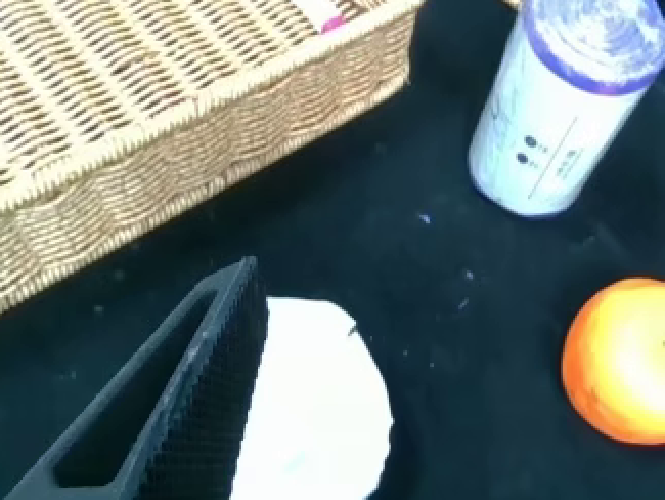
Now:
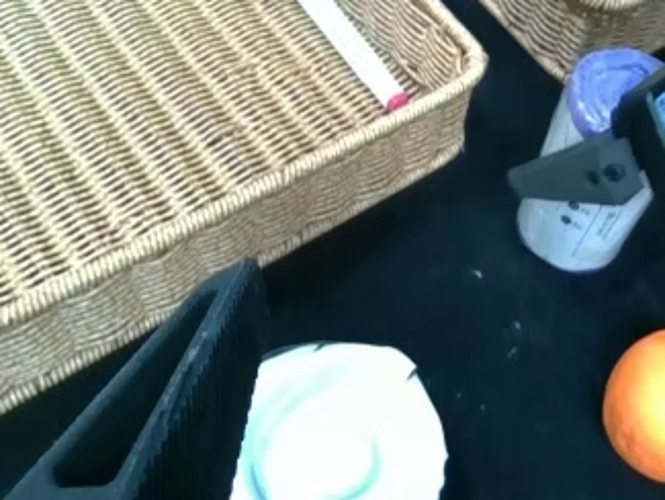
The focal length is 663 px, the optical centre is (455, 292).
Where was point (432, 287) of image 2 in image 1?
[375, 234]
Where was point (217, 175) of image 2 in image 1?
[124, 107]
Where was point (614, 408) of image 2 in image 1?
[575, 364]
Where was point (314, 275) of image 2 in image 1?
[241, 222]
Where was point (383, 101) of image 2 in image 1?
[317, 26]
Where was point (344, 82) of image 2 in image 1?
[273, 4]
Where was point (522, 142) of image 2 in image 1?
[473, 76]
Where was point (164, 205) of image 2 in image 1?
[63, 142]
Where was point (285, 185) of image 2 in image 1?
[201, 116]
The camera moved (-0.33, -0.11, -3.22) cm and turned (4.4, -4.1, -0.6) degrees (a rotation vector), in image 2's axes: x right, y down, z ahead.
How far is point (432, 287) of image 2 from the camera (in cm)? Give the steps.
Same point in image 1: (375, 234)
Lens distortion: small
Without the rotation = (375, 234) rotated by (-4.4, 4.1, 0.6) degrees = (423, 285)
Shift in x = 423 - 432 = -9 px, too small to triangulate
Depth by eye ≈ 36.6 cm
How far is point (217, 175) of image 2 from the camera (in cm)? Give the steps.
Same point in image 1: (124, 107)
Lens distortion: small
Without the rotation = (124, 107) rotated by (-4.4, 4.1, 0.6) degrees = (188, 163)
Shift in x = 188 - 217 = -29 px
Pixels from centre = 188 - 455 = -267 px
Depth = (focal length * move right - pixels from centre * move ahead) / shift = (663 * (-0.33) - (-267) * (-3.22)) / (-29) = (-218.79 - 859.74) / (-29) = -1078.53 / (-29) = 37.2 cm
